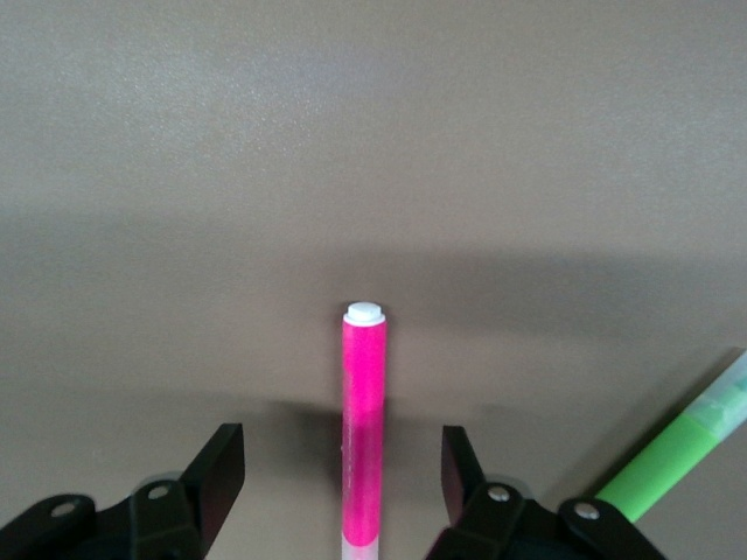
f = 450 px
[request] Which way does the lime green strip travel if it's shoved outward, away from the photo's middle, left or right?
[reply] Right.
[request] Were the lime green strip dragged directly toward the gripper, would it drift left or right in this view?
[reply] Left.
